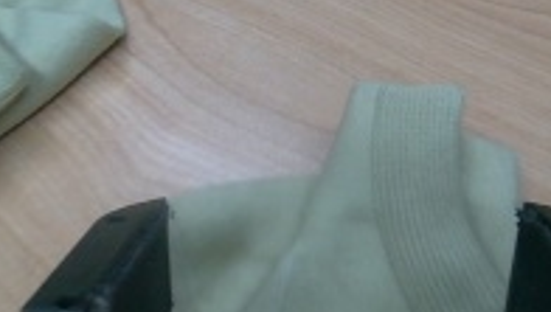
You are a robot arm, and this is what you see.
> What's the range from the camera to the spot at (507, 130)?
About 15.0 cm
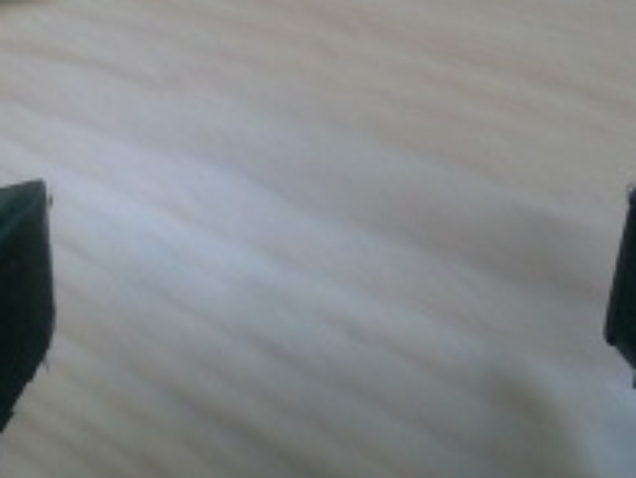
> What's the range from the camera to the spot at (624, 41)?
About 15.5 cm
